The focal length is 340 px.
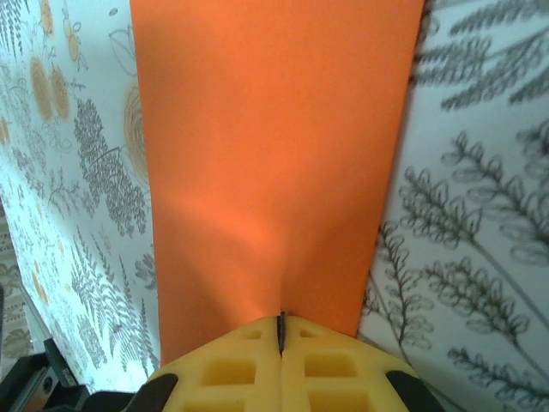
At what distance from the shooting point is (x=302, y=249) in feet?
0.276

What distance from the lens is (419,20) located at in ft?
0.175

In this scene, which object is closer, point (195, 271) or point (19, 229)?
point (195, 271)

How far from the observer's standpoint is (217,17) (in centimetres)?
8.7

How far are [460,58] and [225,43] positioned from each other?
0.058m

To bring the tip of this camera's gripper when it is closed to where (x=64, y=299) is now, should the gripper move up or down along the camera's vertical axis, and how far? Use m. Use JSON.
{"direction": "down", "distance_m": 0.057}

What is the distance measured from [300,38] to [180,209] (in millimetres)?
75

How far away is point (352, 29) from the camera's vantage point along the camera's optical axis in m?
0.062

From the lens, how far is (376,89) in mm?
62

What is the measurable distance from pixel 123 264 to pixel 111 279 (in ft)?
0.102

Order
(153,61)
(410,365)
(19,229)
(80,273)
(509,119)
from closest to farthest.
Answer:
(509,119) < (410,365) < (153,61) < (80,273) < (19,229)

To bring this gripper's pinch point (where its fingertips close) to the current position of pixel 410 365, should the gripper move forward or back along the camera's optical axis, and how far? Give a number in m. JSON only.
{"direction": "back", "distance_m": 0.024}

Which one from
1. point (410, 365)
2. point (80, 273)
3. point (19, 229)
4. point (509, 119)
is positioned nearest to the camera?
point (509, 119)

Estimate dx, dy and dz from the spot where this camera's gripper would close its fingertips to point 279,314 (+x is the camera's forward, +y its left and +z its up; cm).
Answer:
(0.3, 0.1, 0.4)

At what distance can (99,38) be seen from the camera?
0.455 ft

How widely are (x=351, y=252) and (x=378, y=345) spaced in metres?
0.022

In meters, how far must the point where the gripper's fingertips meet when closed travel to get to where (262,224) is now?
0.031

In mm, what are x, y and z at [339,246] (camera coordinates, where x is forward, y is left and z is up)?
(76, -14, -9)

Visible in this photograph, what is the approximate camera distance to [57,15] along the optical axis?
166mm

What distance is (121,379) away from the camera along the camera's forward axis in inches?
9.52

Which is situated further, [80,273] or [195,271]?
[80,273]

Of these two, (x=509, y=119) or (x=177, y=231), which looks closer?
(x=509, y=119)

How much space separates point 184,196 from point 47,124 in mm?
174

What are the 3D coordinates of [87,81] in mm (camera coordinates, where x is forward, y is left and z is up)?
(159, 91, 59)

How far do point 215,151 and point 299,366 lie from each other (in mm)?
63

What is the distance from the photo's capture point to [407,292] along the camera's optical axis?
67 millimetres

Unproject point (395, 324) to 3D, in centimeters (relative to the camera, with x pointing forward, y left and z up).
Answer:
(7.0, -2.5, -2.5)
